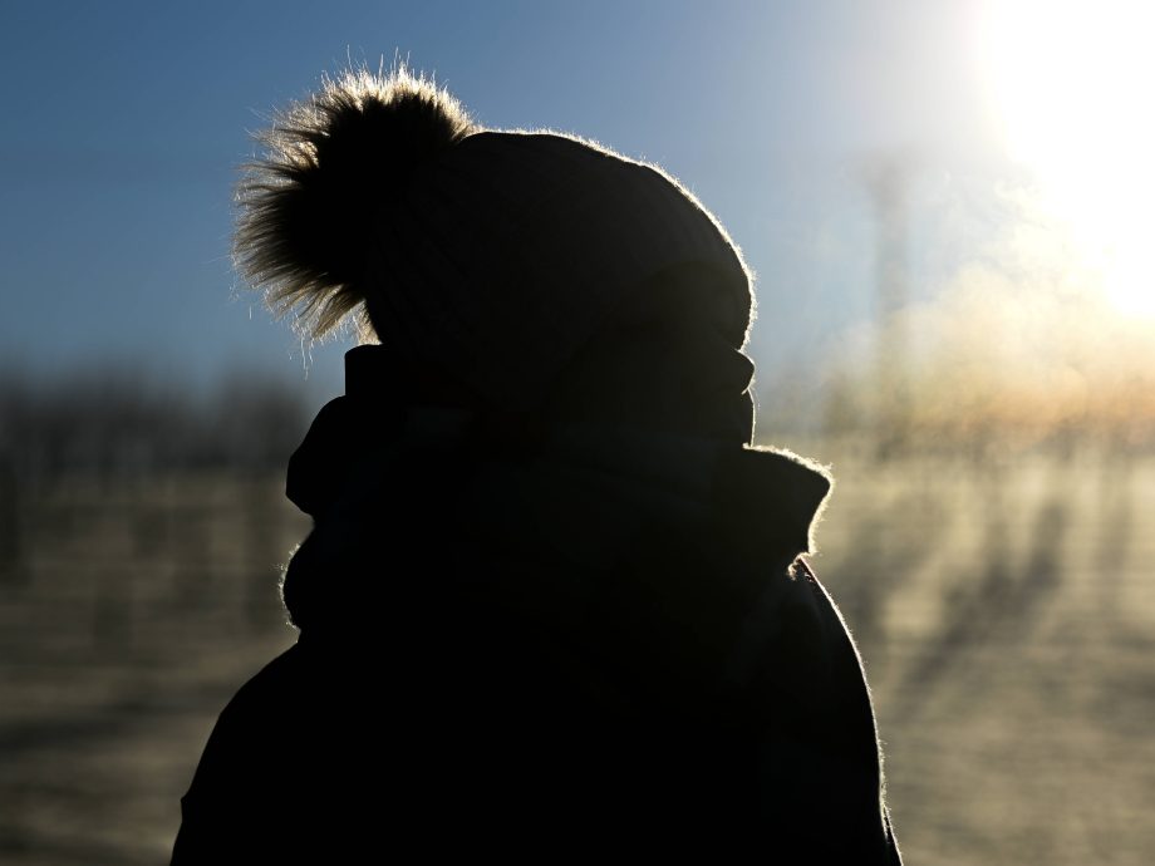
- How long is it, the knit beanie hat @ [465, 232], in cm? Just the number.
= 30.0
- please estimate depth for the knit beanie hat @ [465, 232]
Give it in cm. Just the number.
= 132.2
